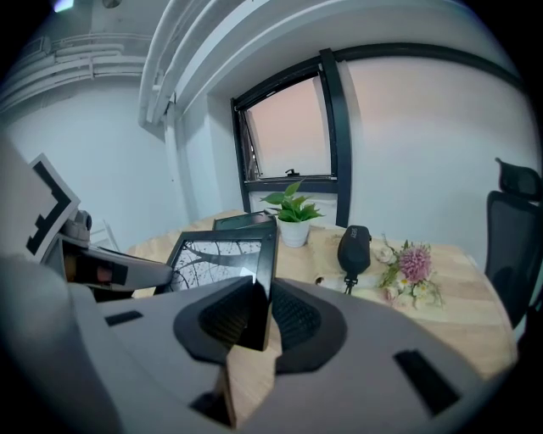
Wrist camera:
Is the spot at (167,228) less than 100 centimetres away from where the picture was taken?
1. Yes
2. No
2.
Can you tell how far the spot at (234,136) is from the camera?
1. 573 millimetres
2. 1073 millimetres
2.
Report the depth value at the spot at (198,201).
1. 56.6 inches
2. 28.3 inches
1.
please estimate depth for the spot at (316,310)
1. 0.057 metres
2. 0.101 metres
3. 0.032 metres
1.
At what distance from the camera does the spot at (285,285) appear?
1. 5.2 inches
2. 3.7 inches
2.
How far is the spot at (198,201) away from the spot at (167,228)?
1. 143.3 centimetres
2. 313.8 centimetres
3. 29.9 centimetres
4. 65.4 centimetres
4.
